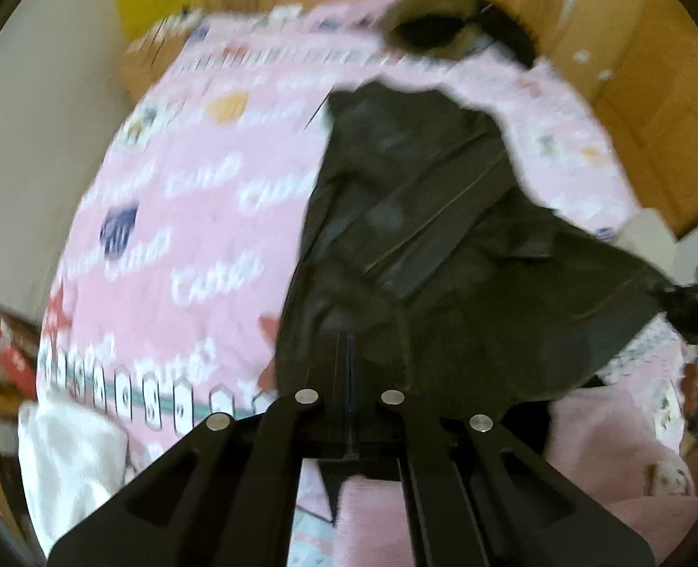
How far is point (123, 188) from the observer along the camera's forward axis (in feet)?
1.427

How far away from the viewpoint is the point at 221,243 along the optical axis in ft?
1.342

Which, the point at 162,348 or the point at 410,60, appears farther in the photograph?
the point at 410,60

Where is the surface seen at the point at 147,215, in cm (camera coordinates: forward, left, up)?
(41.5, 37.3, 12.3)

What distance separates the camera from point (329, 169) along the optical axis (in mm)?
459

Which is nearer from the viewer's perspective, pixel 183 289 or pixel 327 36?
pixel 183 289

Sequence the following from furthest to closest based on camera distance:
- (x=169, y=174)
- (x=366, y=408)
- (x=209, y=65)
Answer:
(x=209, y=65) > (x=169, y=174) > (x=366, y=408)

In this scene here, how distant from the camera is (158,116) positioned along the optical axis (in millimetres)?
518

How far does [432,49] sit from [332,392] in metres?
1.069

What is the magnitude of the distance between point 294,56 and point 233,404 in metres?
0.921

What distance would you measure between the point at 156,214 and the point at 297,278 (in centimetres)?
30.5

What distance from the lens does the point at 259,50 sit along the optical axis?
665 mm

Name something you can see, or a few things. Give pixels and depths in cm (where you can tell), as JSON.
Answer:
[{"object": "pink bed", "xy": [178, 224], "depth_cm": 41.4}, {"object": "dark coat", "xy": [421, 244]}]

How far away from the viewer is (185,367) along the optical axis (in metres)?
0.336

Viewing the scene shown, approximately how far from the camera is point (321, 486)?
294 mm

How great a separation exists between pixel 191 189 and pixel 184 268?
162 millimetres

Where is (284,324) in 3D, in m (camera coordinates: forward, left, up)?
(0.366, 0.085, -0.055)

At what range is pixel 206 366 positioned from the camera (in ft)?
1.121
